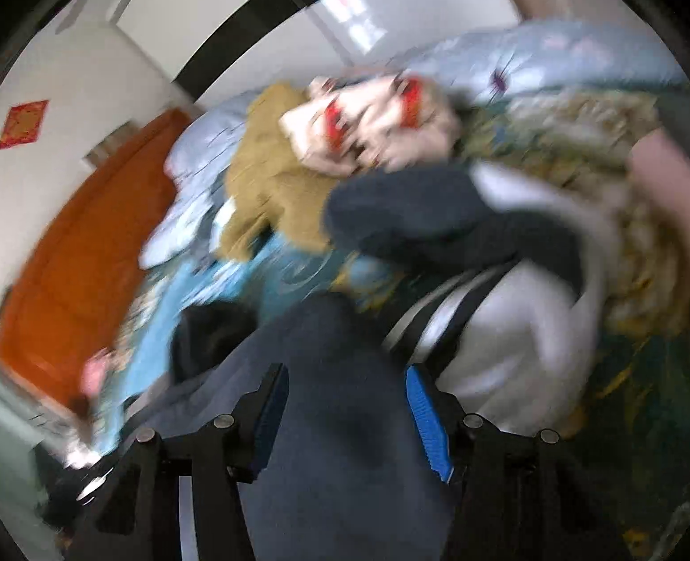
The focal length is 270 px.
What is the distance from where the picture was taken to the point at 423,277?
0.20 m

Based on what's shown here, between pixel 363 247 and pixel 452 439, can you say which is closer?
pixel 452 439

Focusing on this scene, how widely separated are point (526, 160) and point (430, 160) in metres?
0.10

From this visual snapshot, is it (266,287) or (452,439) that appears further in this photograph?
(266,287)

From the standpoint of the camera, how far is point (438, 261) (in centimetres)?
18.0

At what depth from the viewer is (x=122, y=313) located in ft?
2.88

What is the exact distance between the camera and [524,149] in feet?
0.70

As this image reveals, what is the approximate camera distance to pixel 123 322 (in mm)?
868

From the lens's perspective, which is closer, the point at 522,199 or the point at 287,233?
the point at 522,199

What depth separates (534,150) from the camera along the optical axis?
205 millimetres

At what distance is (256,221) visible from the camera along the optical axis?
0.38m

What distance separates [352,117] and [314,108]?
0.05 meters

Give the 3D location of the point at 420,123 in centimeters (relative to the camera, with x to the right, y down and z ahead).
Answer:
(8.1, -17.4, 25.6)

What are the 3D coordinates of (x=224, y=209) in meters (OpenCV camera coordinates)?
(-0.221, -0.134, 0.458)

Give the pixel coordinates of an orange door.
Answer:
[80,260]

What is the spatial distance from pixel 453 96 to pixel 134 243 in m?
1.31

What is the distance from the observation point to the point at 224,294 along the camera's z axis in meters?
0.39

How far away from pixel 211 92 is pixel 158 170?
2.434 feet
